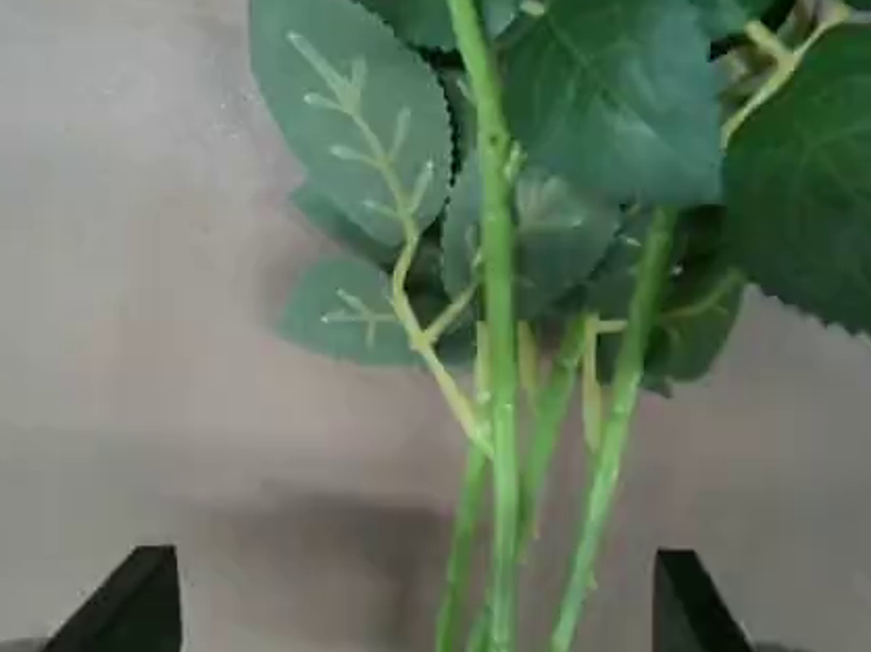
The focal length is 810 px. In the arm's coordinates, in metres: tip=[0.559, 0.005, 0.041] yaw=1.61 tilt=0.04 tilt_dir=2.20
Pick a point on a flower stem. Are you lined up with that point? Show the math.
Flower stem: at (653, 267)
Spot straight below the gripper: (427, 488)
Error right in the picture: about 0.040 m
Error up in the picture: about 0.057 m
Picture right, in the arm's axes = (cos(yaw), sin(yaw)) = (cos(1.61), sin(1.61)) = (-0.039, 0.999)
Picture up, in the arm's axes = (-sin(yaw), cos(yaw)) = (-0.999, -0.039)
Move = error right * picture right + error up * picture up = 0.040 * (-0.039, 0.999) + 0.057 * (-0.999, -0.039) = (-0.059, 0.038) m
Target = tip + move = (0.559, 0.005) + (-0.059, 0.038) = (0.500, 0.043) m
Length of the move = sqrt((-0.059)^2 + 0.038^2) = 0.070 m
Lined up (within 0.02 m)? 0.070 >= 0.02, so no
